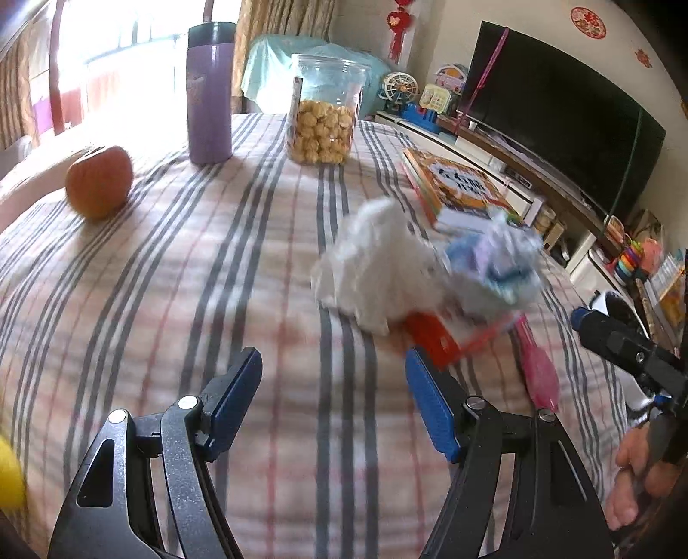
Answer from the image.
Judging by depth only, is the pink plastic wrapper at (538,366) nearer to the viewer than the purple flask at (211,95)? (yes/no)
Yes.

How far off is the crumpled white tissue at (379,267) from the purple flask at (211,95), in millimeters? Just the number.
290

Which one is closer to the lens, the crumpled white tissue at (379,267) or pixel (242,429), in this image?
pixel (242,429)

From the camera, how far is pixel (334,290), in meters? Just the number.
0.169

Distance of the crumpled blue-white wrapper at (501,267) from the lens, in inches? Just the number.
4.6

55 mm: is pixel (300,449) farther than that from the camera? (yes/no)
Yes.

